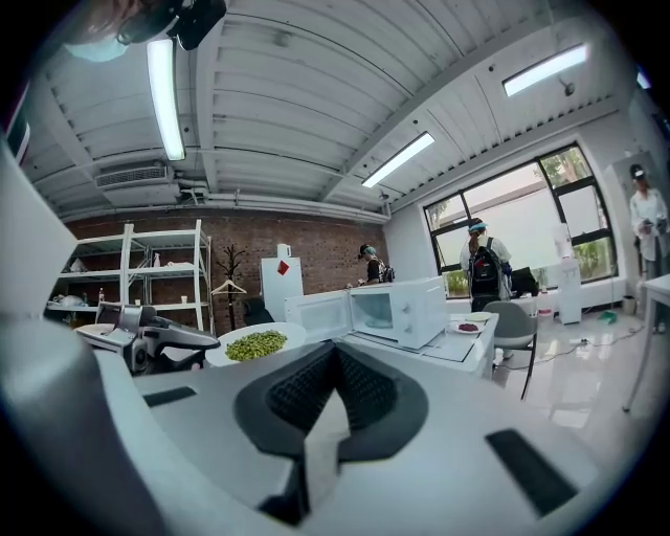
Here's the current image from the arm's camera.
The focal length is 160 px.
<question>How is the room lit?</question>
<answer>It is lit by long ceiling lights along with daylight from the large windows.</answer>
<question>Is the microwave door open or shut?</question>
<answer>Open</answer>
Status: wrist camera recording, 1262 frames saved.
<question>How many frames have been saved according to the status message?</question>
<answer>1262 frames</answer>
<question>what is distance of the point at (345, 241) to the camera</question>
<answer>The distance from the camera to the point at (345, 241) is 3.18 m.</answer>
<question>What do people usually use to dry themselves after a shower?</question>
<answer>A towel</answer>
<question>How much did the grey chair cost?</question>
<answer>The photo can't tell us what the chair cost.</answer>
